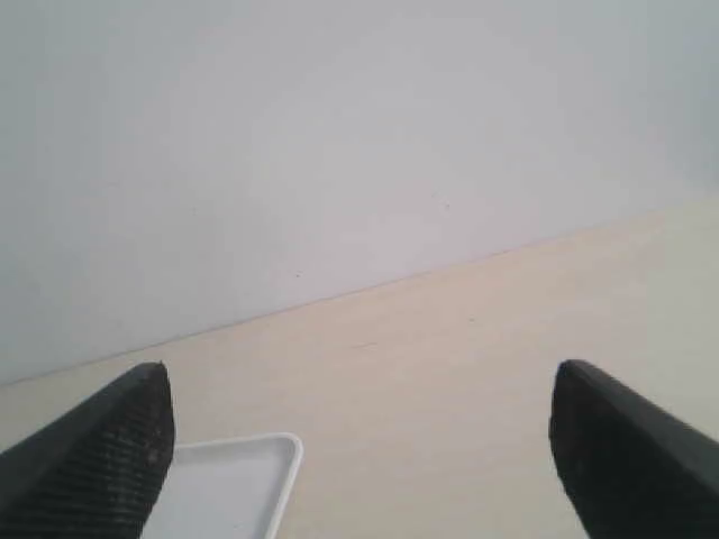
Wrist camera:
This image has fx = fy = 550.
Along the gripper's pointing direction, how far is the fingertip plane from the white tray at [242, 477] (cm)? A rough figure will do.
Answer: 26 cm
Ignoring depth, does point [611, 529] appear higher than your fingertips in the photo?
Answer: no
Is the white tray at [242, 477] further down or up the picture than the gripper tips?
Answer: down
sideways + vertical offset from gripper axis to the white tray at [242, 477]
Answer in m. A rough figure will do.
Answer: left 0.09 m, down 0.26 m
